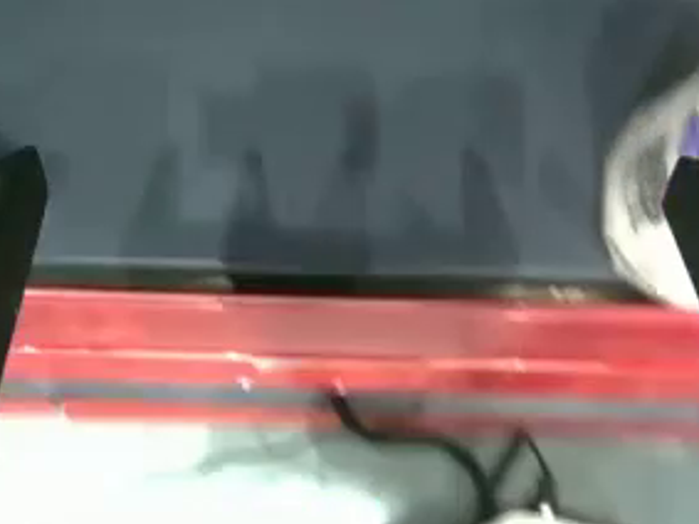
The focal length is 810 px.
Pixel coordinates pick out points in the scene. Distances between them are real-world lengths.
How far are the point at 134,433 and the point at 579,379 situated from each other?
0.522ft

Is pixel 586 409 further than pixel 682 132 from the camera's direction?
Yes

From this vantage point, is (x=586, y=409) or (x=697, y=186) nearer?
(x=697, y=186)

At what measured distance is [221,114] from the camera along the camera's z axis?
0.280m

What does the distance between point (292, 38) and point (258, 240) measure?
0.075 metres

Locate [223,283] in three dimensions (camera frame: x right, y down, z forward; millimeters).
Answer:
(-42, 7, 273)

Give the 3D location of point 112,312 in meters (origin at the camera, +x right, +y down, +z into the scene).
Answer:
(-0.081, 0.017, 0.275)

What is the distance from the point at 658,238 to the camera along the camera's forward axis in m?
0.245

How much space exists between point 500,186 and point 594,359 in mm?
69

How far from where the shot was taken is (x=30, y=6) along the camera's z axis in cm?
28.5

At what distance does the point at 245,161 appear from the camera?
0.277 metres

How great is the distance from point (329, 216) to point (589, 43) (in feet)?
0.371

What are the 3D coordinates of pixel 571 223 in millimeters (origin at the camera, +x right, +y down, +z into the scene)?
(75, -13, 280)

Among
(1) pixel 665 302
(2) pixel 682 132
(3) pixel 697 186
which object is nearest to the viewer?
(3) pixel 697 186

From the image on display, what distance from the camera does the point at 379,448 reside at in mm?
294

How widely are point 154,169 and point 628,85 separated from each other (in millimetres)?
169

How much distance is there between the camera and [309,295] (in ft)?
0.905

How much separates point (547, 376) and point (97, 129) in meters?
0.180

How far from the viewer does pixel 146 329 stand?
0.914ft

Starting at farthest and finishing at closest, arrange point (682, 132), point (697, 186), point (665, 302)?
1. point (665, 302)
2. point (682, 132)
3. point (697, 186)

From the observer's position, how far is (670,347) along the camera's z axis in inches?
11.30

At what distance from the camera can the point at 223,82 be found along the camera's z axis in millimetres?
283
